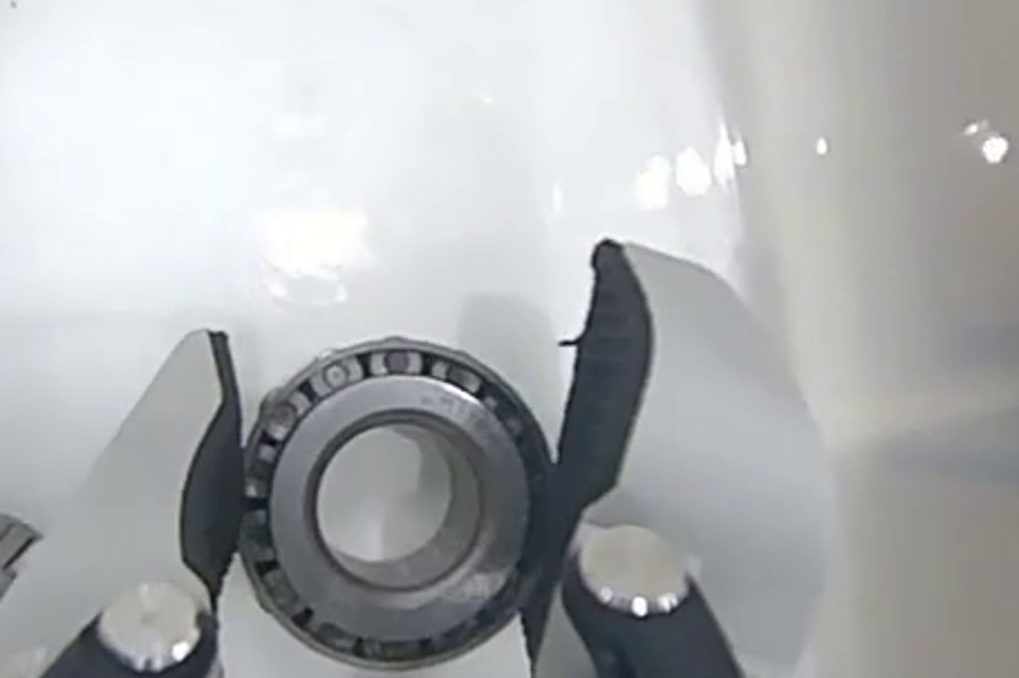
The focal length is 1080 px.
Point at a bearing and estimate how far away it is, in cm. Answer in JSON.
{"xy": [406, 542], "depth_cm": 13.1}
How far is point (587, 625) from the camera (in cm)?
8.0
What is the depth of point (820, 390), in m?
0.14
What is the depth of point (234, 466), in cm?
11.2
